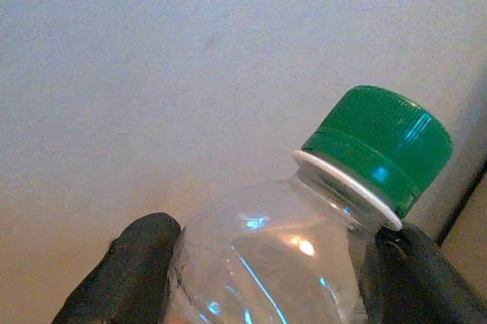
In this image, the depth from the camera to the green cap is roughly 6.8 centimeters.
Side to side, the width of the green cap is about 2.6 centimeters.
